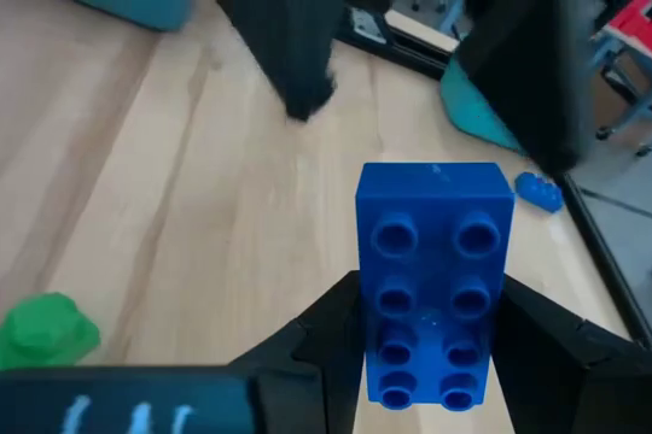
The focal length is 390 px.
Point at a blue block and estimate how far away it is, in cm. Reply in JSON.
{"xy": [435, 209], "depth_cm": 7.8}
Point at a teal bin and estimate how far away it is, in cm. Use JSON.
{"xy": [472, 116], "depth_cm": 50.8}
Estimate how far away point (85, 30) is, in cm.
33.4
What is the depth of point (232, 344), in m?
0.240
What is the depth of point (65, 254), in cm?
22.7
